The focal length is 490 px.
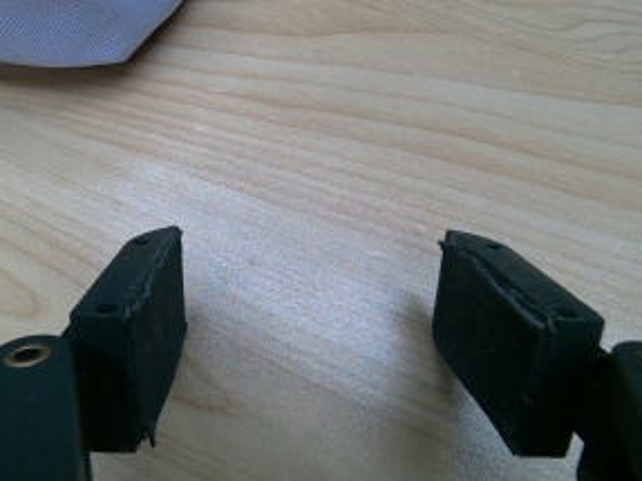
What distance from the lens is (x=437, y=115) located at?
14.5 cm

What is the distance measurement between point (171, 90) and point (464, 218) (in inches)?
3.56

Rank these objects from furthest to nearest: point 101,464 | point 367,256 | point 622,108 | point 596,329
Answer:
point 622,108, point 367,256, point 101,464, point 596,329

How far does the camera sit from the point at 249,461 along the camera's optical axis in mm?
93

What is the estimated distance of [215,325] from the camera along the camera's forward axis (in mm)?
106

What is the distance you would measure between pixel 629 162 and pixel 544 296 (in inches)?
3.63

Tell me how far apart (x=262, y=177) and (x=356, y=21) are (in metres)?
0.072

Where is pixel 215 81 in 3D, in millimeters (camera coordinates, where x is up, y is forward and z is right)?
(48, 145, -32)

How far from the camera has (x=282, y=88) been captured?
0.146 meters

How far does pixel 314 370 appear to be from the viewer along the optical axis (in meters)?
0.104

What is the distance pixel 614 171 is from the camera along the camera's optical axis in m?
0.140

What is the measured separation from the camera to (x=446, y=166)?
136 millimetres

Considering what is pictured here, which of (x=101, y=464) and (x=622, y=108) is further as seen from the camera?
(x=622, y=108)

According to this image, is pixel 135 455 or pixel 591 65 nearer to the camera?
pixel 135 455

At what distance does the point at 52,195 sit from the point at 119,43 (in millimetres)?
47

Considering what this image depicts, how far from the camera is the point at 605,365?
6.8 cm

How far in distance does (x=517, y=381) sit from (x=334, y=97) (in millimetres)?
99

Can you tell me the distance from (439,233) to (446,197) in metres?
0.011

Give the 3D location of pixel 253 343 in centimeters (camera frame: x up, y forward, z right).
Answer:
(-2.3, 10.5, -1.5)

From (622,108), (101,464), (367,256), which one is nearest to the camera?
(101,464)

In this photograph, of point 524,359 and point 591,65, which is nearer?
point 524,359

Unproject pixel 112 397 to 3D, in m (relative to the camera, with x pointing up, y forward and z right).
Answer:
(-0.022, 0.065, -0.029)

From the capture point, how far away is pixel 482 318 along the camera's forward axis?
0.081m
